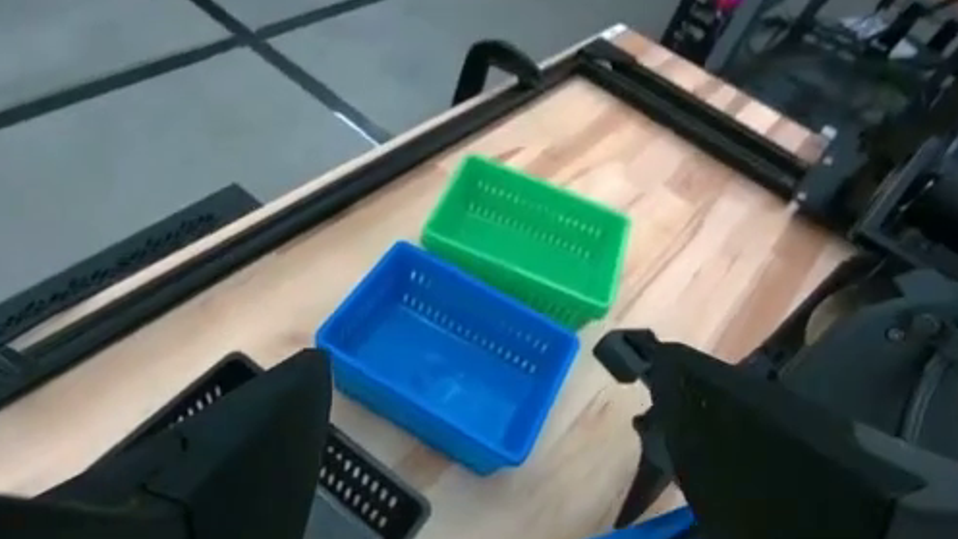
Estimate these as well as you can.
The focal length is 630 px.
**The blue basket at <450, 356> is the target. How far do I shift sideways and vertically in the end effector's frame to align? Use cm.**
0.2 centimetres to the right, then 17.6 centimetres down

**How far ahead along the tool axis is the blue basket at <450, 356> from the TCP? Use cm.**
~33.4 centimetres

